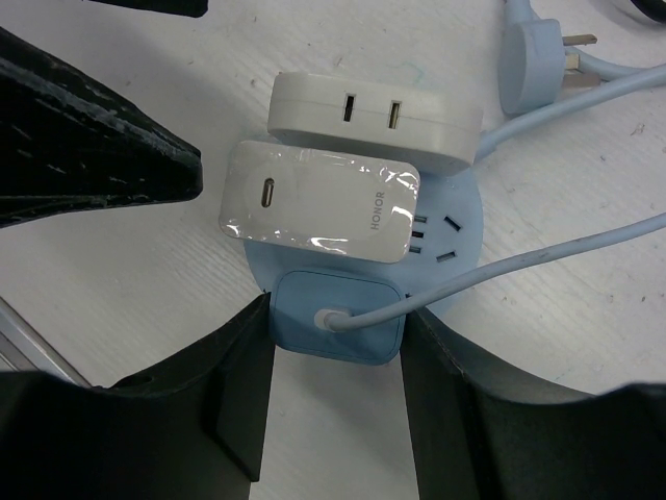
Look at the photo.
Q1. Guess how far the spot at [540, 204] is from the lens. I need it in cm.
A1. ~18.9 centimeters

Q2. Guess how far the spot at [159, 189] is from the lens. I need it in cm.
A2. ~8.5 centimeters

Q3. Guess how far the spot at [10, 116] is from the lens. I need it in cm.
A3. ~6.4 centimeters

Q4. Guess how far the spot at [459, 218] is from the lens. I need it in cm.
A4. ~17.0 centimeters

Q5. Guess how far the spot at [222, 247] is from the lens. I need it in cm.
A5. ~20.6 centimeters

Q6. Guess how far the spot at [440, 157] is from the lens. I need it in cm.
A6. ~11.5 centimeters

